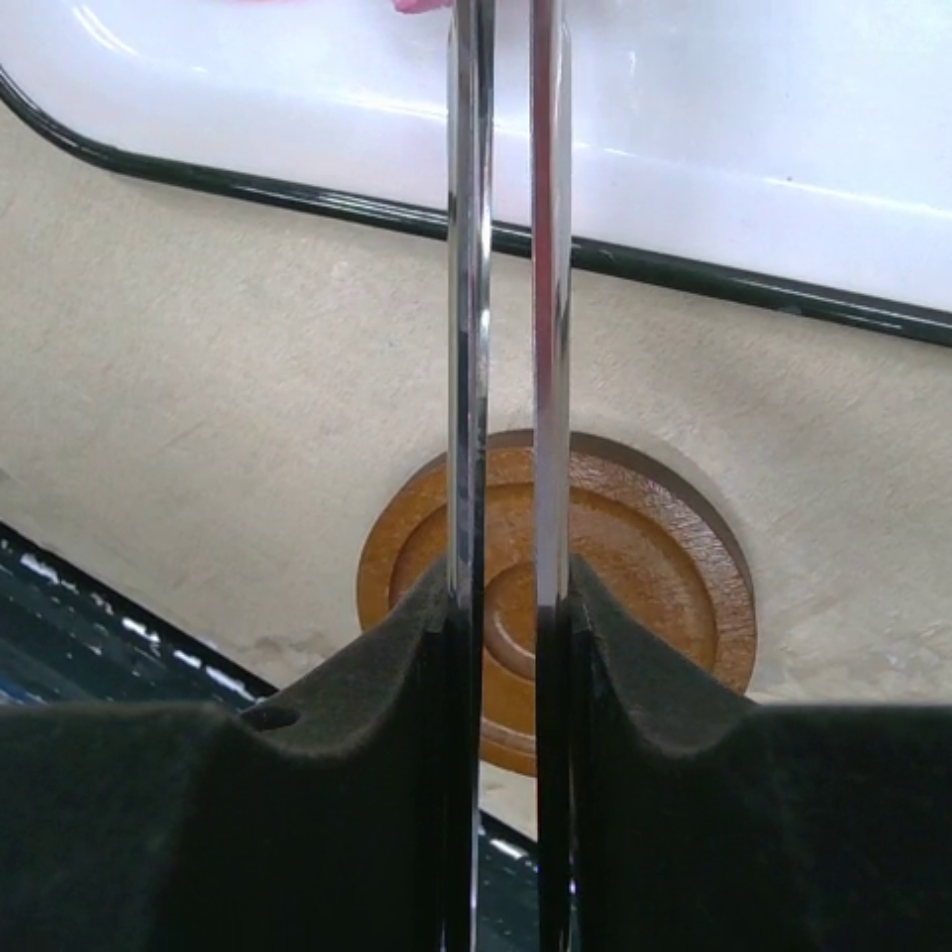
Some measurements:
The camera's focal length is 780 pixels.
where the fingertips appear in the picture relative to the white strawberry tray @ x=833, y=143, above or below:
Below
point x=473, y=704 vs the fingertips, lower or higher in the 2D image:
Lower
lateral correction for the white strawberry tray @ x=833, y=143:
Right 65 millimeters
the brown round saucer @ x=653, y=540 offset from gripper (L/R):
Right 36 millimeters
